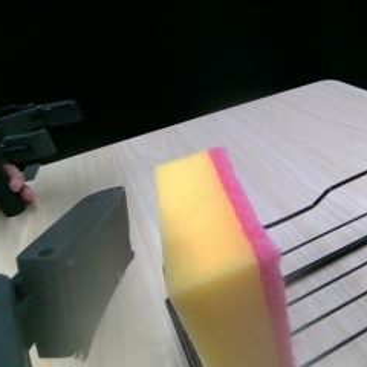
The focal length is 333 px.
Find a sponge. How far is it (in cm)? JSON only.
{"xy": [226, 260], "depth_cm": 8.9}
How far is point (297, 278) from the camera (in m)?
0.251
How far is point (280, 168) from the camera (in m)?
0.379
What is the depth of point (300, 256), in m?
0.270
